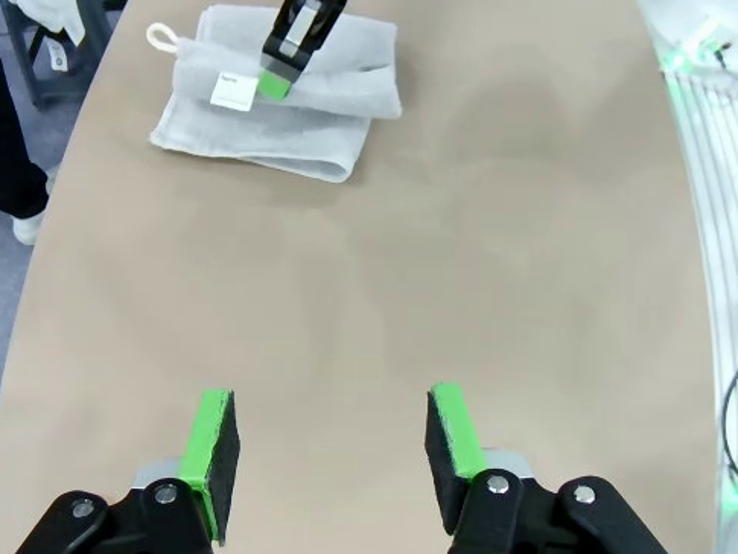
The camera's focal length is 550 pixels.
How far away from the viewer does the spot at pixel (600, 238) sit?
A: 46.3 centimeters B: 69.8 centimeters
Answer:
A
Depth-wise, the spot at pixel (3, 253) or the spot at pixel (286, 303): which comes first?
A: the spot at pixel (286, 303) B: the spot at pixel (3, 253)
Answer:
A
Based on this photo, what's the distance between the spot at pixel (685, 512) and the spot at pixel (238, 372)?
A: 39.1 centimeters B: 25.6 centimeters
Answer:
A
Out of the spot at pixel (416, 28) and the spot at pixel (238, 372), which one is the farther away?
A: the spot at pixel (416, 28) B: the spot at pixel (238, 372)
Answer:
A
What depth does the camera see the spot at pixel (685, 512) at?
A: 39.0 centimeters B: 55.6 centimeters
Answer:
A
